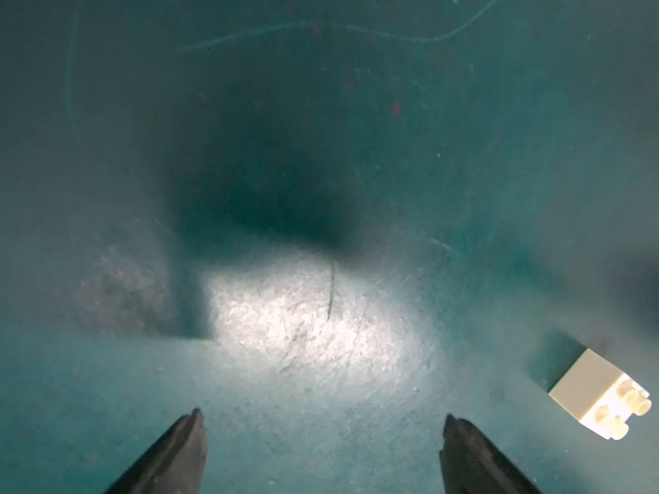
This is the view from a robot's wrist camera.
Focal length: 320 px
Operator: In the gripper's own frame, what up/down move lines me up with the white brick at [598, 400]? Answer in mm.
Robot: Move the gripper 48 millimeters down.
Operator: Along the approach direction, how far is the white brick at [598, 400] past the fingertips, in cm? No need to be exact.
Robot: 5 centimeters along the approach axis.
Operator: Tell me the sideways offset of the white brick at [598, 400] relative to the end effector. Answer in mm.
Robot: Maybe 140 millimeters to the right.
